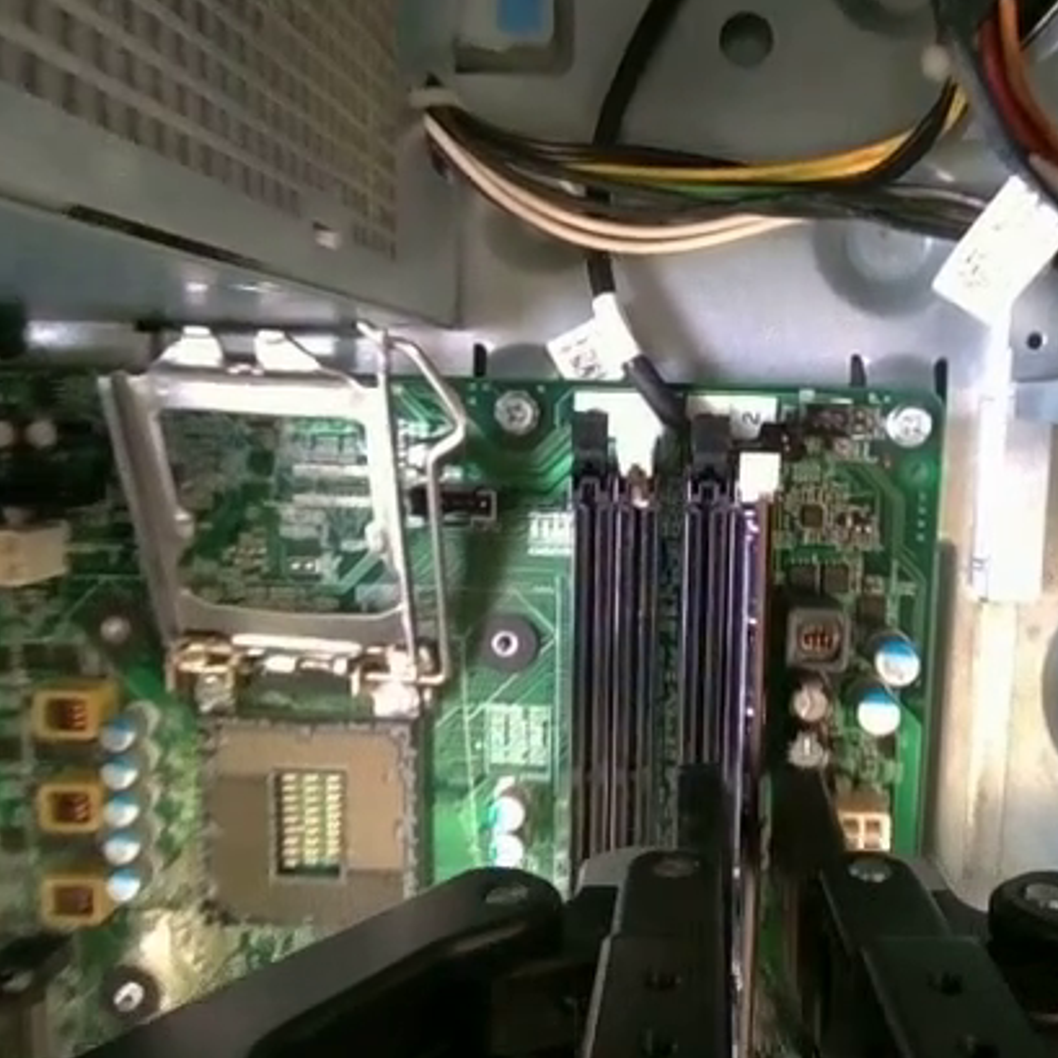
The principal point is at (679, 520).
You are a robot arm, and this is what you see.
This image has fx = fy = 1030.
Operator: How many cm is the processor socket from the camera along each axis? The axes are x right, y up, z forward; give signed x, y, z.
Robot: (-7.3, -5.5, 19.7)
